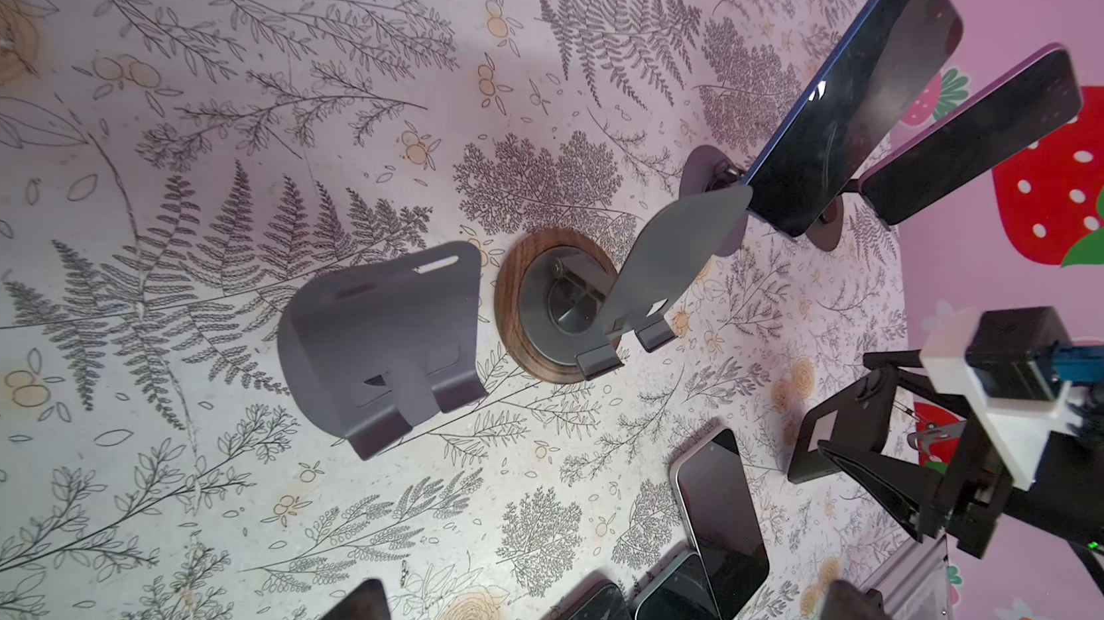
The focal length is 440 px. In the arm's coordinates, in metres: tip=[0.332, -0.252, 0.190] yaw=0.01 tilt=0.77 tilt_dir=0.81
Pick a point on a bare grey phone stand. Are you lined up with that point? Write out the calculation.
Bare grey phone stand: pixel (376, 331)
Spot straight below the gripper: (415, 468)
Error right in the image ≈ -0.034 m
Error up in the image ≈ 0.060 m
Image right, in the arm's axes = (cos(yaw), sin(yaw)) = (cos(0.01), sin(0.01)) = (1.000, 0.010)
Image up, in the arm's axes = (-sin(yaw), cos(yaw)) = (-0.010, 1.000)
Move = error right × image right + error up × image up = -0.034 × (1.000, 0.010) + 0.060 × (-0.010, 1.000) = (-0.035, 0.060) m
New position = tip + move = (0.332, -0.252) + (-0.035, 0.060) = (0.297, -0.192) m
Length of the move = √((-0.035)² + 0.060²) = 0.069 m
Lined up (within 0.02 m)? 0.069 ≥ 0.02, so no
